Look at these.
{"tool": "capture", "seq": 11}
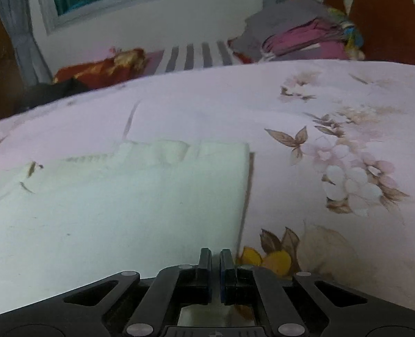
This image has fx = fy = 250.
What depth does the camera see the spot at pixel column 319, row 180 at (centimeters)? 21.8 cm.
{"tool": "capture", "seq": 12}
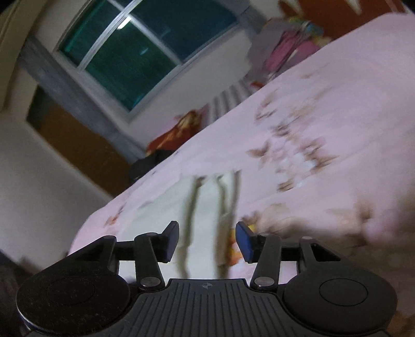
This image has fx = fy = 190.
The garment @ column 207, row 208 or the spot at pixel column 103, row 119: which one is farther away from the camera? The spot at pixel column 103, row 119.
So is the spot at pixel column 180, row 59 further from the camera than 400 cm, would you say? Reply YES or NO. NO.
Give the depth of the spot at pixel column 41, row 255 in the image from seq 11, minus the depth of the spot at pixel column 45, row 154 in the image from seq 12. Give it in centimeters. -188.6 cm.
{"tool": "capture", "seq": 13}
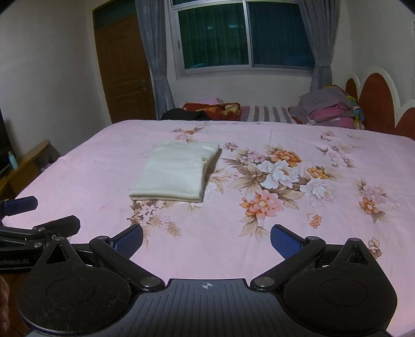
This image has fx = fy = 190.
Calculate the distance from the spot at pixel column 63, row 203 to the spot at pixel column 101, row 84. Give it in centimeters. 253.3 cm.
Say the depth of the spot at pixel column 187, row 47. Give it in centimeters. 185.5 cm.
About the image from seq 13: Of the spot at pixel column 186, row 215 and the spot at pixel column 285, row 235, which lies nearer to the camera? The spot at pixel column 285, row 235.
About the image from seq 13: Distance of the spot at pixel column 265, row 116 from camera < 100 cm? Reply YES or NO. NO.
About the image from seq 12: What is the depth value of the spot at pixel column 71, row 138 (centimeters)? 205.9 cm.
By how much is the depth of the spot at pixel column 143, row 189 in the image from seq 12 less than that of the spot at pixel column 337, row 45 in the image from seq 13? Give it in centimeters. 74.8 cm.
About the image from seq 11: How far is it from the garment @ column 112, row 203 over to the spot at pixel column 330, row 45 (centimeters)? 120.5 cm.
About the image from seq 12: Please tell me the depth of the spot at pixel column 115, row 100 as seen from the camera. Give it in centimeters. 184.8 cm.
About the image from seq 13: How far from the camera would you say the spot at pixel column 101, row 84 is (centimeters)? 222.2 cm.
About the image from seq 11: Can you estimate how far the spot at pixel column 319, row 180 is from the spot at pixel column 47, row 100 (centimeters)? 113.0 cm.
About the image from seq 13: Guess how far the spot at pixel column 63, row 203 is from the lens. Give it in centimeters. 42.5 cm.
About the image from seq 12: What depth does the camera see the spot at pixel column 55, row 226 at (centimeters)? 190.6 cm.
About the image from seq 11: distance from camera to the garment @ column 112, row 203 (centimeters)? 21.4 cm.
